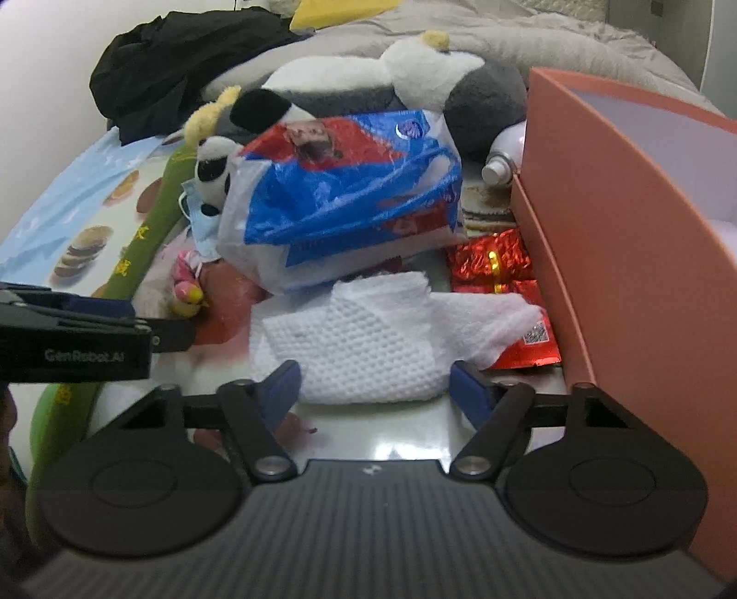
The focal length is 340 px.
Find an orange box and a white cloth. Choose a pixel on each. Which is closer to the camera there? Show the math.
Orange box: at (612, 221), depth ≈ 11.7 cm
White cloth: at (368, 341), depth ≈ 14.9 cm
Compare the depths: 11.7 < 14.9
Answer: orange box
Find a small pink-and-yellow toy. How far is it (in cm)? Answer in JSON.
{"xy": [186, 286], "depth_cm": 20.1}
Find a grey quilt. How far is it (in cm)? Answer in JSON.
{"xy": [529, 36], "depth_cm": 42.2}
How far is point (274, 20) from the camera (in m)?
0.65
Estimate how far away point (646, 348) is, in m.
0.09
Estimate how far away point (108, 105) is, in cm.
49.1
